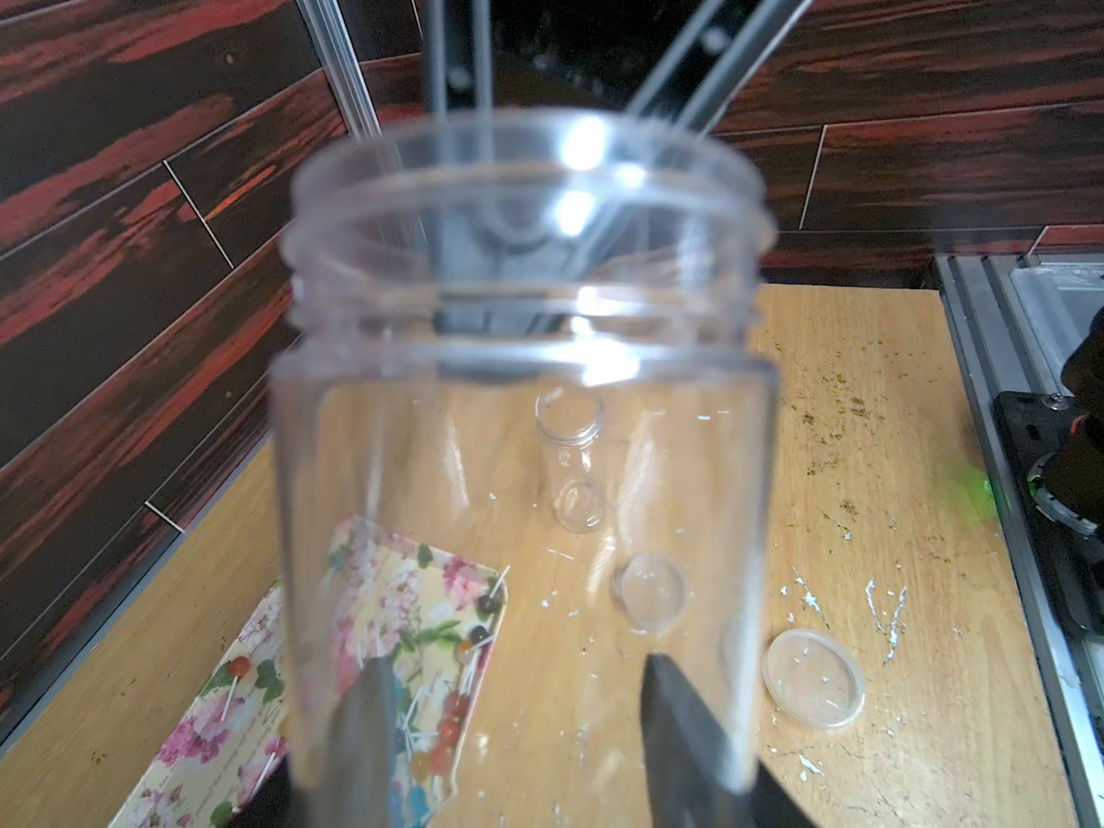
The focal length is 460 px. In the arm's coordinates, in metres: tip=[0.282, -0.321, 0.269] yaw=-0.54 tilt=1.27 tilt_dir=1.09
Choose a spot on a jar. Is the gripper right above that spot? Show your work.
Jar: at (519, 431)
Spot straight below the gripper: (511, 682)
Gap right in the image ≈ 0.011 m
Gap up in the image ≈ 0.023 m
Image right, in the arm's axes = (cos(yaw), sin(yaw)) = (cos(-0.54), sin(-0.54)) = (0.858, -0.514)
Image up, in the arm's axes = (-sin(yaw), cos(yaw)) = (0.514, 0.858)
Move = gap right · image right + gap up · image up = 0.011 · (0.858, -0.514) + 0.023 · (0.514, 0.858) = (0.021, 0.014) m
New position = tip + move = (0.282, -0.321) + (0.021, 0.014) = (0.303, -0.307) m
Distance to move = √(0.021² + 0.014²) = 0.025 m
Lined up (within 0.02 m)? 0.025 ≥ 0.02, so no
